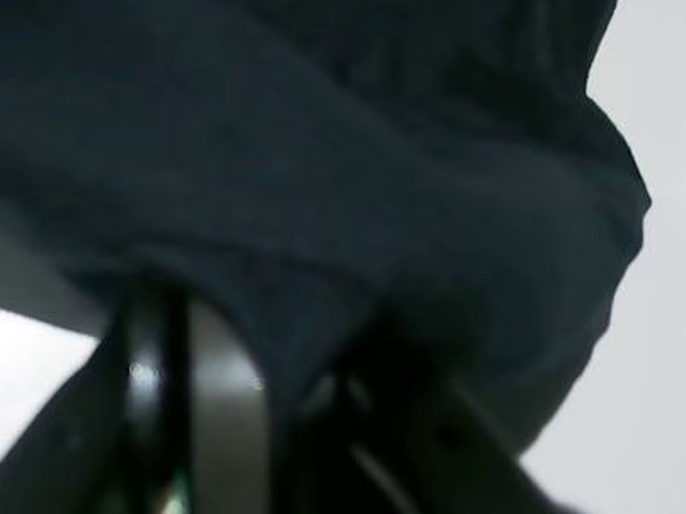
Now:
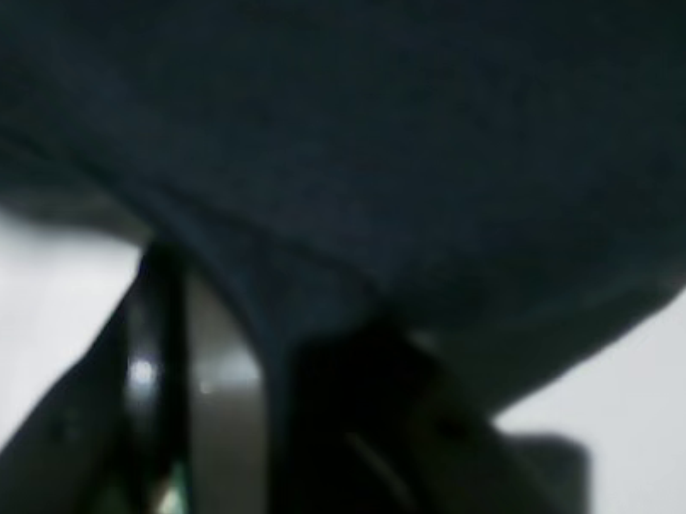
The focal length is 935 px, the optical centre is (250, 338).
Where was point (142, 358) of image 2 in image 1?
on the gripper
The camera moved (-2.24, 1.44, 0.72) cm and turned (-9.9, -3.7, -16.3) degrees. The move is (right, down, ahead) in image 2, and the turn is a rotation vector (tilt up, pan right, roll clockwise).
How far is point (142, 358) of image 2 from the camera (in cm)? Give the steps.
Match in image 1: it moves with the camera, so can't triangulate
Depth ≈ 9.7 cm
